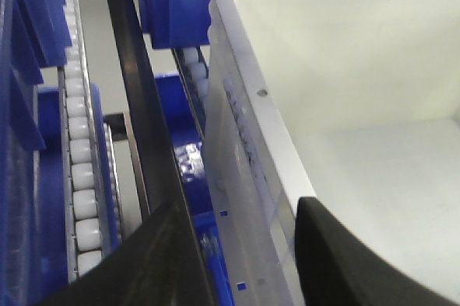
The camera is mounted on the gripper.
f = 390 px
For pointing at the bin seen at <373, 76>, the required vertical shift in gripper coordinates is down.
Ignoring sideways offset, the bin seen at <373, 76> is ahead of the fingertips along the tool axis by 33 cm.
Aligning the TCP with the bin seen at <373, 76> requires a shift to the right.
